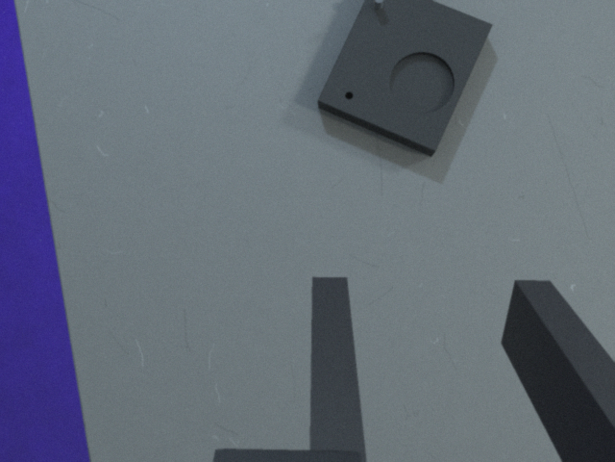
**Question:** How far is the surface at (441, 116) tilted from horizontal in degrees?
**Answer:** 0 degrees

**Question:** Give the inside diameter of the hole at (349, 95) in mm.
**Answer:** 5 millimeters

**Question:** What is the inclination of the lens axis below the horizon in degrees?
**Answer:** 84 degrees

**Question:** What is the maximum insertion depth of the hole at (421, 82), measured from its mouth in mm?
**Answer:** 4 millimeters

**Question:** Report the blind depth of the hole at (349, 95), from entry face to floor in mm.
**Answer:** 7 millimeters

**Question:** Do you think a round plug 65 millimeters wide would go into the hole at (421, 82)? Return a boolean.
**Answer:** false

